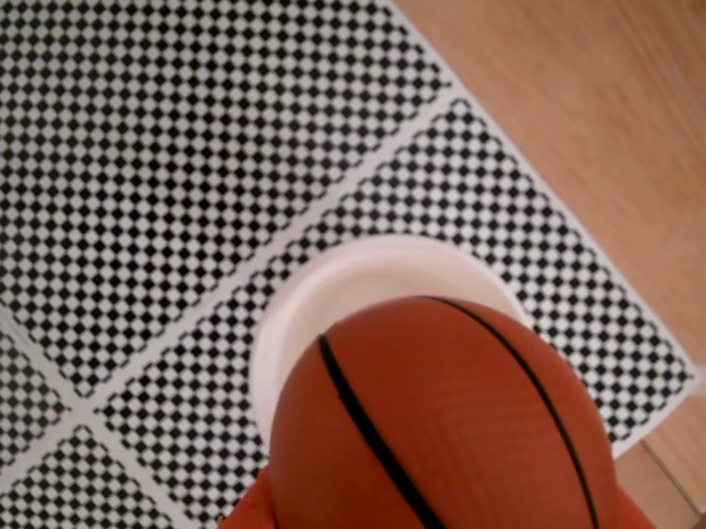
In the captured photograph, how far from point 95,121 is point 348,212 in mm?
134

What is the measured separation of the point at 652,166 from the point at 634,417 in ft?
0.46

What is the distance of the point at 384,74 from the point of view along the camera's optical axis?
7.78 inches

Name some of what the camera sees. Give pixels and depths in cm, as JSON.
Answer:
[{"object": "bench", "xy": [574, 122], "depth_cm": 20.5}]

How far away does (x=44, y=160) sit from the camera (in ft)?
0.63

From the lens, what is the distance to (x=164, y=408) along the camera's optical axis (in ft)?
0.67

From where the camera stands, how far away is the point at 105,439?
20.3 cm

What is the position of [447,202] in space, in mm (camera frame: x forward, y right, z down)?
(204, 51, -36)

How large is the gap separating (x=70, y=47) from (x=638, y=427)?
0.37m

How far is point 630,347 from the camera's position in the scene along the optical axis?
21.5 centimetres

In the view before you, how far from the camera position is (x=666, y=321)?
21.6cm

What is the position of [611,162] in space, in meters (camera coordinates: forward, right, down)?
(0.208, 0.141, -0.058)

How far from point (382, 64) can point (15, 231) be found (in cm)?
20.5

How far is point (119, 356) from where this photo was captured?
0.658 ft

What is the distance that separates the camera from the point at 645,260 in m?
0.21
